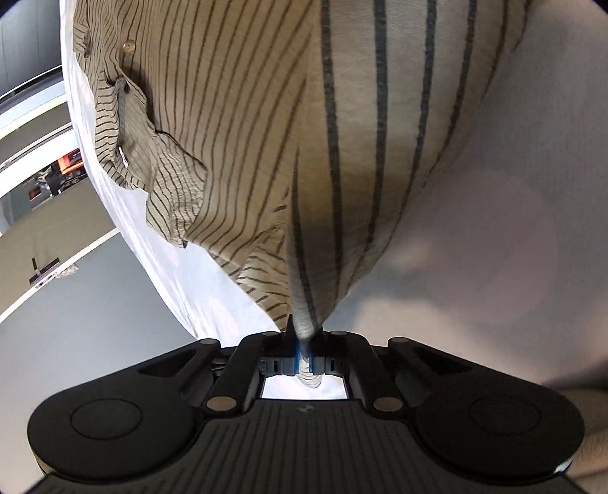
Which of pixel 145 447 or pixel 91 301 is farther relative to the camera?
pixel 91 301

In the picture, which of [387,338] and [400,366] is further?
[387,338]

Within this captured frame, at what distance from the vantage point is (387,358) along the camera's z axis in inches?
3.52

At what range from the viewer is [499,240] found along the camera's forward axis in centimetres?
8.4

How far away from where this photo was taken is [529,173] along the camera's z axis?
2.55 inches

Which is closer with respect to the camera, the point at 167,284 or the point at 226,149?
the point at 226,149

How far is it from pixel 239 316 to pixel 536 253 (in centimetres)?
30.7

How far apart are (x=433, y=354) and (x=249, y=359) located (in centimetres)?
5.9

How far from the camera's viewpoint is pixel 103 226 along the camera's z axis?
4.687ft

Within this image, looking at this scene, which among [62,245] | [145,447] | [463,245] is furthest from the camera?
[62,245]

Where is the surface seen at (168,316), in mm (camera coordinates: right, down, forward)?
(-761, 344, 1409)

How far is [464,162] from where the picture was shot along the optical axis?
3.13 inches

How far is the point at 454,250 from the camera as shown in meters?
0.10

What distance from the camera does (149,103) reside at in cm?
18.1

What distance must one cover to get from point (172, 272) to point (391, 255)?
1.597ft

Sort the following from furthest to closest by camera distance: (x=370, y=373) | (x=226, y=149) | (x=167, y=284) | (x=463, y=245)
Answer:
(x=167, y=284) → (x=226, y=149) → (x=463, y=245) → (x=370, y=373)

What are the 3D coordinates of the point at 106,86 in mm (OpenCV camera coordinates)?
(-218, -182, 210)

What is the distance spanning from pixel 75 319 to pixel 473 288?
184.6 centimetres

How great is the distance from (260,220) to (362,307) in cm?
7.8

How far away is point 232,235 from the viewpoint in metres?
0.19

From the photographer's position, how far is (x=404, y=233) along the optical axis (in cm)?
11.2

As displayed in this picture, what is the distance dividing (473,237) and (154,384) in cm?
11.3

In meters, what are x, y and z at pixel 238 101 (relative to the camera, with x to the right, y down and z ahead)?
(-0.035, -0.079, 0.129)
